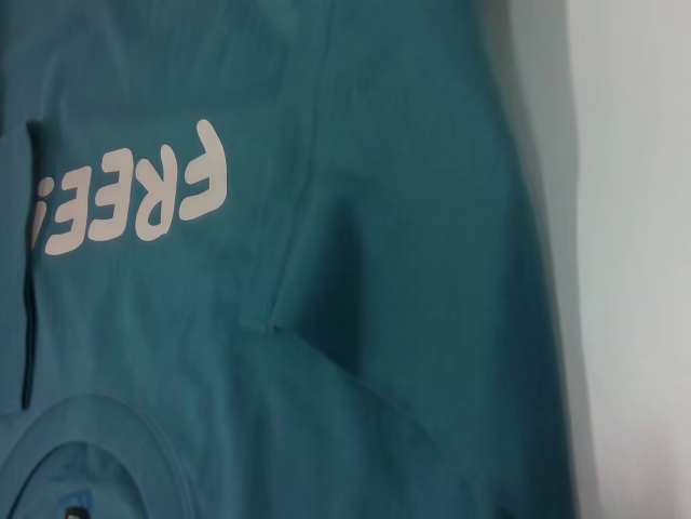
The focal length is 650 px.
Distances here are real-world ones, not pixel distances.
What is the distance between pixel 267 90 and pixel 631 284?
194 millimetres

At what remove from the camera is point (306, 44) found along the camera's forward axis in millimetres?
309

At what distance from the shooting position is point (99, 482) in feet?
1.087

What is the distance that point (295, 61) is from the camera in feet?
1.021

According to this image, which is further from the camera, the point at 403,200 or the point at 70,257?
the point at 70,257

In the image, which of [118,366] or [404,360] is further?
[118,366]

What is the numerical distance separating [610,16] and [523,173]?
61 millimetres

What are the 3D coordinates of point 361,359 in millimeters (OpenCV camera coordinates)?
(4, 37, 251)

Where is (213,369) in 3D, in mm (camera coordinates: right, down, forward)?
(-63, 49, 299)

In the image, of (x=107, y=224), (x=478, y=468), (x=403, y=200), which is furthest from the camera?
(x=107, y=224)

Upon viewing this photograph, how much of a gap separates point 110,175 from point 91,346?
10.0cm

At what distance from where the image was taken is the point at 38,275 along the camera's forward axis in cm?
40.8

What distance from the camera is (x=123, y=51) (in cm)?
41.1

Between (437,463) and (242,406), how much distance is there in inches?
3.76

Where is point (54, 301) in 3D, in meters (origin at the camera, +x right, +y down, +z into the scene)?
(-0.177, 0.023, 0.393)

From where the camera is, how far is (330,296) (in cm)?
26.1

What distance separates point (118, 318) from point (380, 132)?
182 mm

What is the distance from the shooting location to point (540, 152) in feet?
0.762

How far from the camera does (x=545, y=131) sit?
0.765ft

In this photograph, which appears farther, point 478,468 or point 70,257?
point 70,257

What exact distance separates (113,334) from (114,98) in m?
0.149

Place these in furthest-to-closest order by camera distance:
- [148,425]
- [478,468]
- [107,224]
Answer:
[107,224] > [148,425] > [478,468]

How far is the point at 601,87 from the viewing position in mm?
225
